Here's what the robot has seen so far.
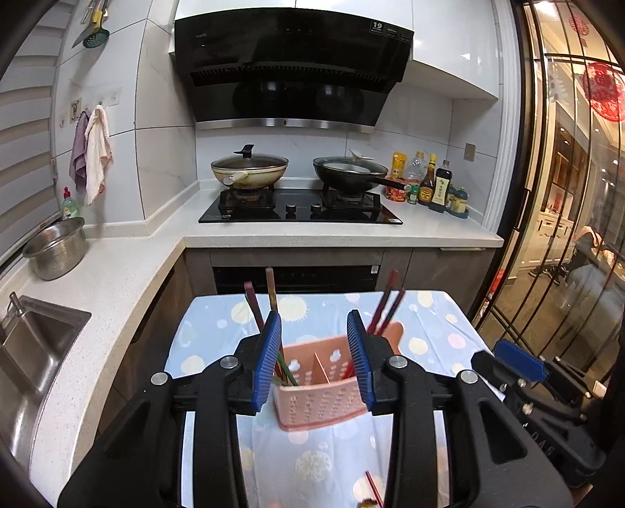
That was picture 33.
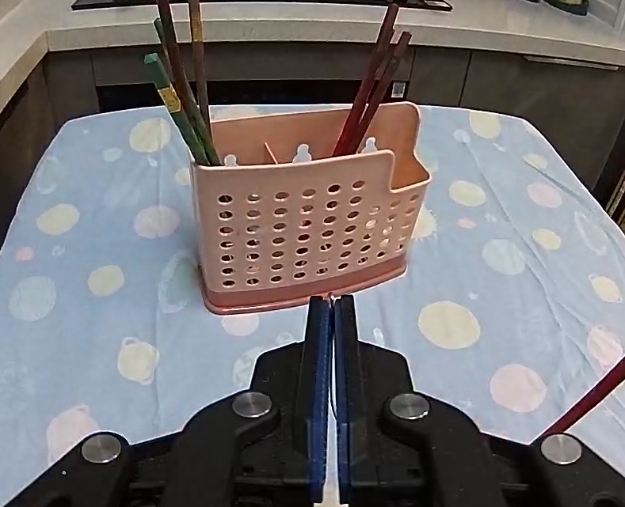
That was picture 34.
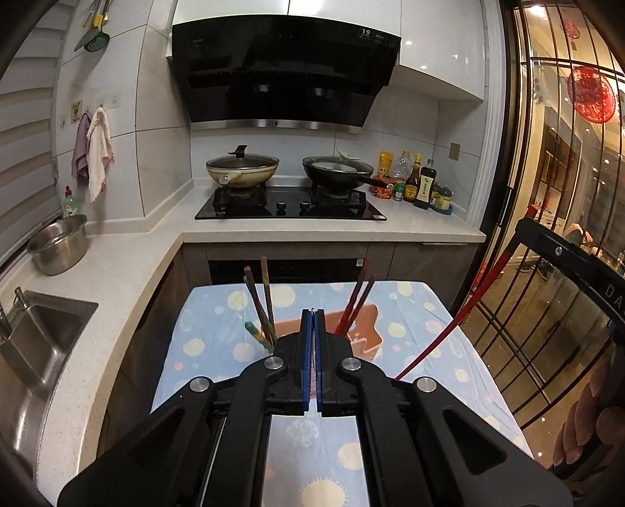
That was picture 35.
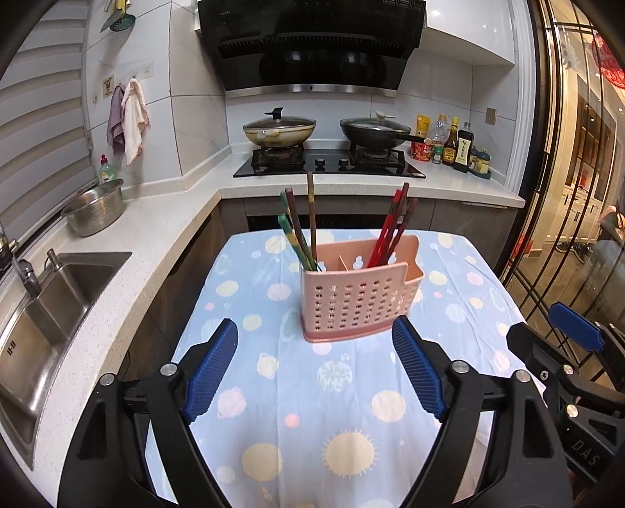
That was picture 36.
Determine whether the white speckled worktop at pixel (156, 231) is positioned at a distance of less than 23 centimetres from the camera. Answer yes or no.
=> No
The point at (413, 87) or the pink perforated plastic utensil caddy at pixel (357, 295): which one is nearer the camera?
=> The pink perforated plastic utensil caddy at pixel (357, 295)
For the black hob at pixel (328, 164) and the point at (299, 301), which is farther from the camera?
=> The black hob at pixel (328, 164)
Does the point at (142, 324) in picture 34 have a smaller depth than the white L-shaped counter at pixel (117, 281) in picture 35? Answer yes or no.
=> Yes
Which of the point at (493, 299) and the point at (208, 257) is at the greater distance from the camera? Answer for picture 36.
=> The point at (208, 257)
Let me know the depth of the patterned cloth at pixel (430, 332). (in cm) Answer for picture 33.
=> 48.2 centimetres
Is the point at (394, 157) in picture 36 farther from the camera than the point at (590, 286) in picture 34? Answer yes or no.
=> Yes
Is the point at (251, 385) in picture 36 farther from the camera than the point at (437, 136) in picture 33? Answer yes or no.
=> No
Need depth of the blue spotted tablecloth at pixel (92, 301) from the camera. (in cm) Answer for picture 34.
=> 38.7 centimetres
